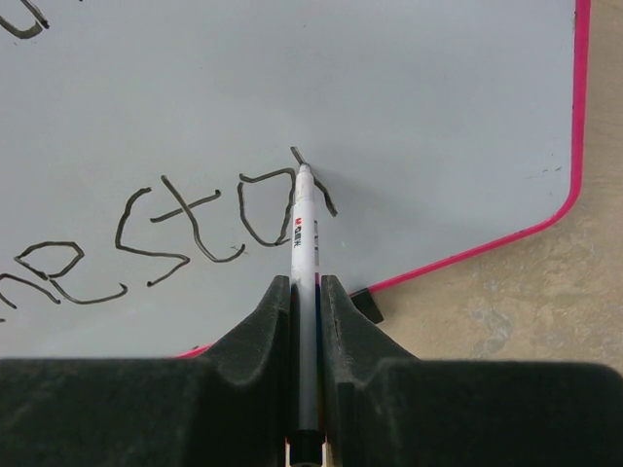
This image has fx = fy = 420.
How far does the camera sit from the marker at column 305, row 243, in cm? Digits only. 15.2
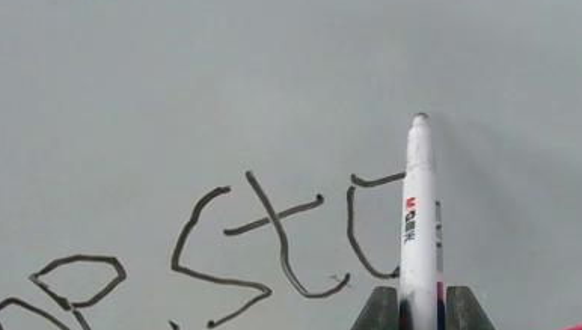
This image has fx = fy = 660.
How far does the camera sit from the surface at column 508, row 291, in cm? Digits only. 22.8
